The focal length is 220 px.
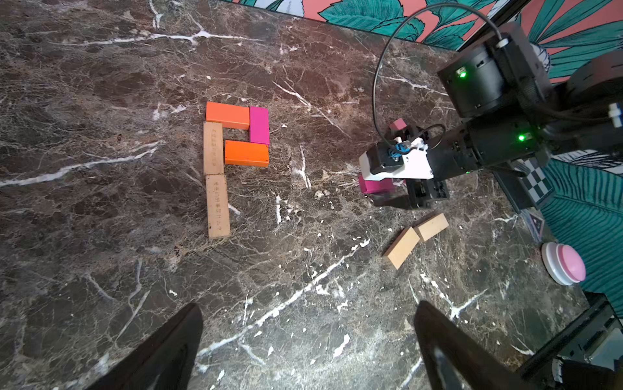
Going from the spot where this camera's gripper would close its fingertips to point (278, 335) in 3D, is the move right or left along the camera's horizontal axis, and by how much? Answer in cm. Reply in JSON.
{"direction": "left", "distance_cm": 3.3}

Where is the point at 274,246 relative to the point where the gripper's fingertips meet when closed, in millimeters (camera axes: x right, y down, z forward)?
(-43, 21, 199)

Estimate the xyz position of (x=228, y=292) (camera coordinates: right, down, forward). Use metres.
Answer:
(-0.092, 0.114, 0.259)

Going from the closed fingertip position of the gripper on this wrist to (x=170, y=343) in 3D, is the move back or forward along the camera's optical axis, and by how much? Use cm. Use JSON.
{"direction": "back", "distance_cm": 2.0}

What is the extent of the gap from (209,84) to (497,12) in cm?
84.3

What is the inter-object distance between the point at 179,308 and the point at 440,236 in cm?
42.8

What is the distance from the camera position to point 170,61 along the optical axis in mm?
330

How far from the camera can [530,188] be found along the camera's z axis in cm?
50.6

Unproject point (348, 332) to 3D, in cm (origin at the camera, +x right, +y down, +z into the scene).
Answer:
(5.7, 17.9, 29.2)

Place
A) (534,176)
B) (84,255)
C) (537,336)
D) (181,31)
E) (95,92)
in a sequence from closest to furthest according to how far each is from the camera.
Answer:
(84,255)
(95,92)
(181,31)
(537,336)
(534,176)

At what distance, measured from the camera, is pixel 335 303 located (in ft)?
0.98

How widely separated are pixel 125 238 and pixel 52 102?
0.587ft

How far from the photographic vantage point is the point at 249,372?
9.47 inches

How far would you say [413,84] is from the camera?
0.55 metres

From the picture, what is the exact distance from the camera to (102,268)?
226 millimetres

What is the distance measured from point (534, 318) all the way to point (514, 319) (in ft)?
0.21

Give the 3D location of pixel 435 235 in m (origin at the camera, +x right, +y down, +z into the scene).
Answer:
(0.241, 0.080, 0.406)

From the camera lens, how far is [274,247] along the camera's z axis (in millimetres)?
295

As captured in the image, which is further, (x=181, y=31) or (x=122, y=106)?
(x=181, y=31)

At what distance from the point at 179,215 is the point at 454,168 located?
0.34m

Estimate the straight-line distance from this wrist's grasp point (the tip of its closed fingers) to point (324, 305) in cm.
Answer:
22.1

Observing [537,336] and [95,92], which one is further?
[537,336]

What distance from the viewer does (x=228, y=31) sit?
1.278ft

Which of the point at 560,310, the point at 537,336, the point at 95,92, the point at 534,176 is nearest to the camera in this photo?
the point at 95,92

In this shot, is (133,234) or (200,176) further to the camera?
(200,176)

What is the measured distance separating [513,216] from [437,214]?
10.09 inches

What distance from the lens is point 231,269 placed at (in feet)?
0.88
